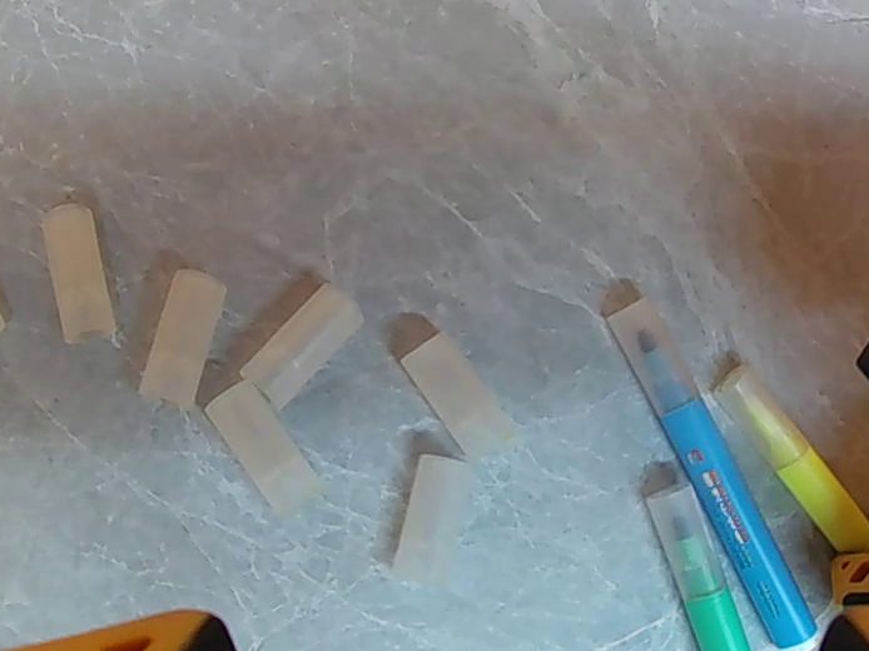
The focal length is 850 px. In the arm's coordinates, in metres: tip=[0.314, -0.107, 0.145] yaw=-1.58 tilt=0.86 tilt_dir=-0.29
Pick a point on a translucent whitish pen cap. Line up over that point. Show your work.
Translucent whitish pen cap: pixel (641, 336)
Going straight down, the gripper lands at: (310, 559)
Offset right in the image ≈ 0.099 m
Offset up in the image ≈ 0.068 m
Image right, in the arm's axes = (cos(yaw), sin(yaw)) = (cos(-1.58), sin(-1.58)) = (-0.009, -1.000)
Image up, in the arm's axes = (-sin(yaw), cos(yaw)) = (1.000, -0.009)
Move = offset right * image right + offset up * image up = 0.099 * (-0.009, -1.000) + 0.068 * (1.000, -0.009) = (0.067, -0.100) m
Target = tip + move = (0.314, -0.107) + (0.067, -0.100) = (0.381, -0.207) m
Distance to move = sqrt(0.067^2 + (-0.100)^2) = 0.120 m
Already lined up (within 0.02 m)? 0.120 >= 0.02, so no
